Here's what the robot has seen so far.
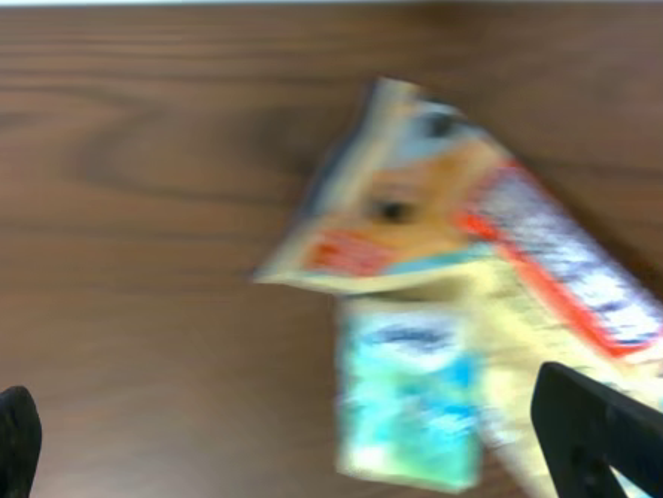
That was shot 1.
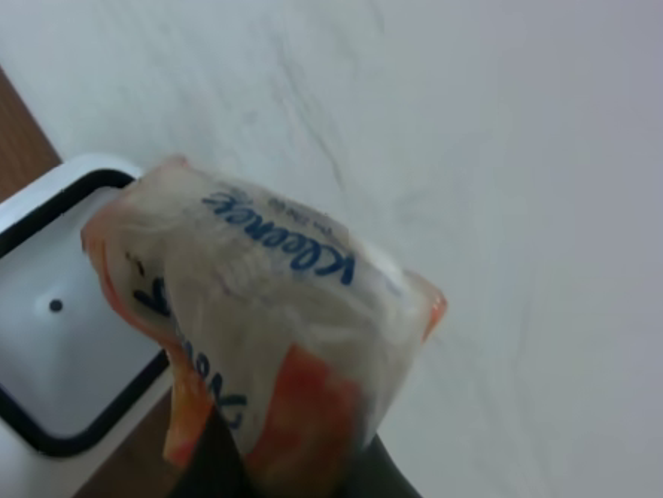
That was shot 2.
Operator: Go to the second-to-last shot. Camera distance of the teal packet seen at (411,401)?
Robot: Approximately 0.244 meters.
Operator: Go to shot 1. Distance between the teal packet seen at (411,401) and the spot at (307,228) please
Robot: Approximately 0.100 meters.
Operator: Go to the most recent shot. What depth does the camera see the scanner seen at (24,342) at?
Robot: Approximately 0.143 meters.
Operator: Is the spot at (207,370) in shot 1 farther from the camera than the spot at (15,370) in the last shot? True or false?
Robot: True.
